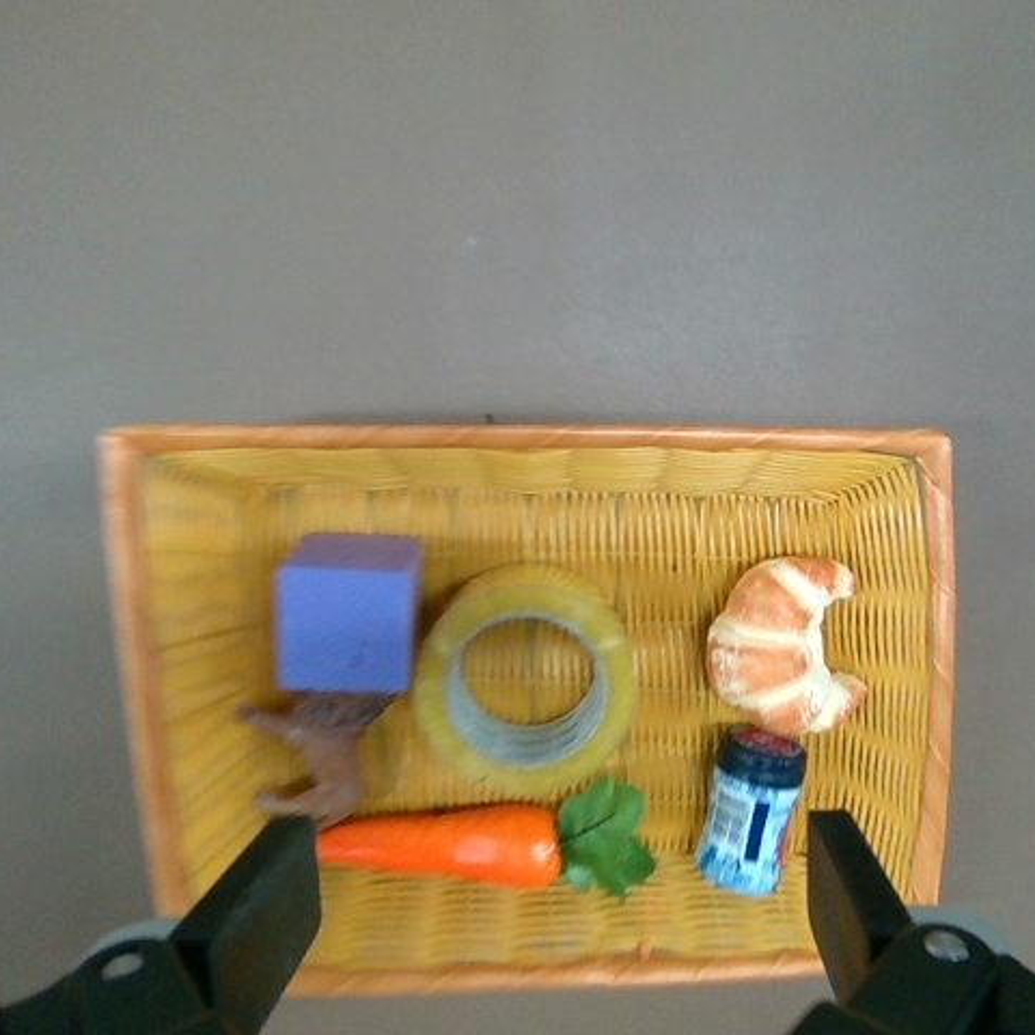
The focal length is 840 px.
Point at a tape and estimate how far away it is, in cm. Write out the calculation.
Location: (512, 755)
Edges: (462, 771), (596, 591)
Apparent size = sqrt((596 - 462)^2 + (771 - 591)^2) = 224 px
Real size ≈ 11.4 cm
Distance = focal length * real size / apparent size = 840 * 11.4 / 224 = 42.8 cm
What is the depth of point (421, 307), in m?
0.437
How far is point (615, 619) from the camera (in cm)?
42.3
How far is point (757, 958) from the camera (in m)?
0.441
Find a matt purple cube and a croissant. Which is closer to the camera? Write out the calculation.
Matt purple cube: pixel (343, 587), depth ≈ 38.5 cm
Croissant: pixel (766, 656), depth ≈ 42.4 cm
Comparison: 38.5 < 42.4
Closer to the camera: matt purple cube
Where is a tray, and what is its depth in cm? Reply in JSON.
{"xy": [660, 512], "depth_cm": 45.5}
